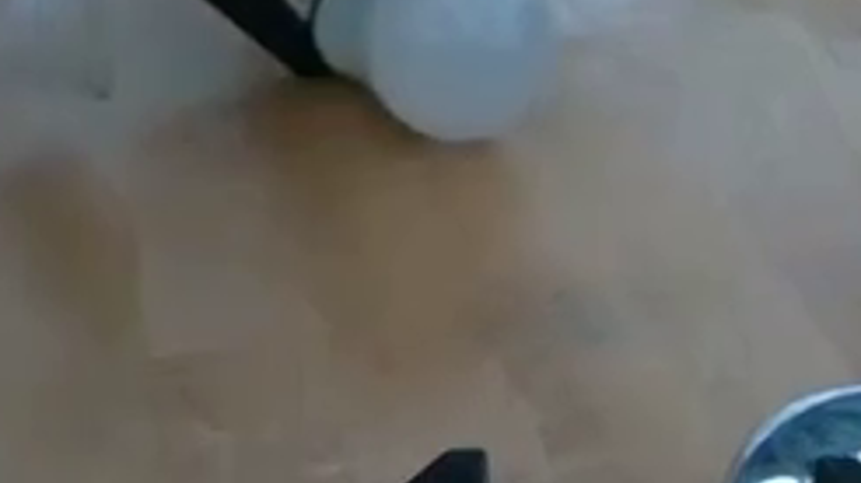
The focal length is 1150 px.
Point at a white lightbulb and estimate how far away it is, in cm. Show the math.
Position in the image: (439, 29)
Edges: (362, 78), (551, 15)
Span in the image = √((551 − 362)² + (78 − 15)²) = 199 px
Real span ≈ 6.0 cm
Distance from the camera = focal length × real span / span in the image = 1150 × 6.0 / 199 = 34.7 cm
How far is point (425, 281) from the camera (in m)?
0.313
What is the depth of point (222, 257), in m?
0.314
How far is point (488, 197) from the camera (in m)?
0.347
